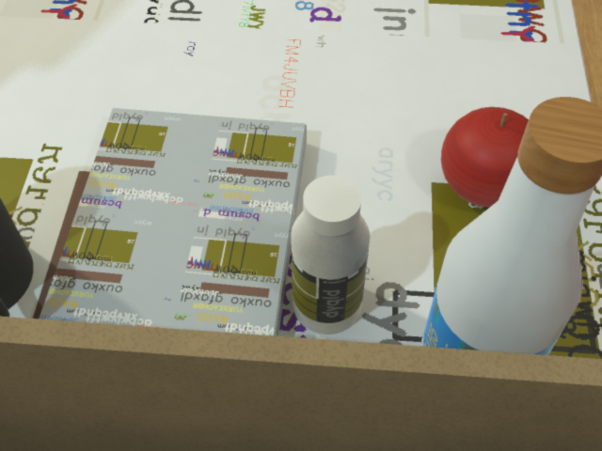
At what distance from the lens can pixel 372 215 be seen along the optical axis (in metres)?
0.524

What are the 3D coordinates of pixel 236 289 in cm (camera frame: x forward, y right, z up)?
(46.6, -3.9, -3.9)

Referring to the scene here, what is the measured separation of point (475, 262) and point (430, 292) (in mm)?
177

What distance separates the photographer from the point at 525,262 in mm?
298

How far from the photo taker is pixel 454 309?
13.11 inches

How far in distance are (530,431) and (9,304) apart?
32.6cm

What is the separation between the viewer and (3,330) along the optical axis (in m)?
0.285

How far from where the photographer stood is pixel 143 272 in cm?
47.4

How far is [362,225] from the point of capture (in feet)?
1.347

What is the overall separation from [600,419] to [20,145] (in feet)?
1.438

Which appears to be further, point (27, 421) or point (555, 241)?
point (27, 421)

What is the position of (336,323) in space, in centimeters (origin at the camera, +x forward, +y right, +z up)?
(46.1, 2.1, -5.9)

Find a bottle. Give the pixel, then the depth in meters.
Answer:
(524, 242), 0.292 meters

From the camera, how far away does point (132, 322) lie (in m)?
0.453

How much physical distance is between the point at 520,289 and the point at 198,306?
21.5cm

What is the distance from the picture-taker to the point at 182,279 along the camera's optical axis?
470mm

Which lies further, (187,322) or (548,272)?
(187,322)

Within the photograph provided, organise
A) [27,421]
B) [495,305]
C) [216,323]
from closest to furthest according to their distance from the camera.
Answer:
[495,305], [27,421], [216,323]
